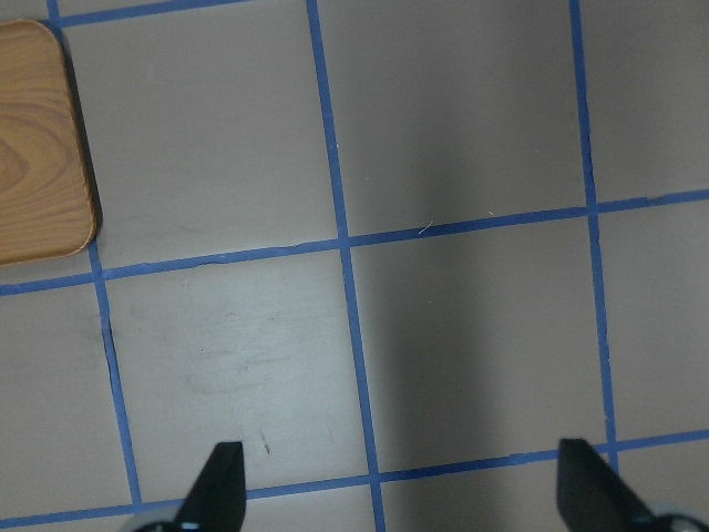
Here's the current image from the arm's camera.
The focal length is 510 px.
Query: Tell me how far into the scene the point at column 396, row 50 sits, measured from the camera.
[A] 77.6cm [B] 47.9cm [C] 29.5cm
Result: B
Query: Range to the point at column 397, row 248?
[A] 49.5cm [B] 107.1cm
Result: A
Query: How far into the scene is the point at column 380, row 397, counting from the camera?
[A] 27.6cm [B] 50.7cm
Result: B
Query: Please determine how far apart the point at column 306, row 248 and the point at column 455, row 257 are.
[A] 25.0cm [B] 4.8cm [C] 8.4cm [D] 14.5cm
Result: D
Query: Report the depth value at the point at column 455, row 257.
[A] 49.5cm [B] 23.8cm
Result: A
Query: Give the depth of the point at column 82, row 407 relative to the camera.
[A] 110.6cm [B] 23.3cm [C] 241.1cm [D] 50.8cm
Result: D
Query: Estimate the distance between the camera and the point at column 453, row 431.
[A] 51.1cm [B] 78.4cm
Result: A
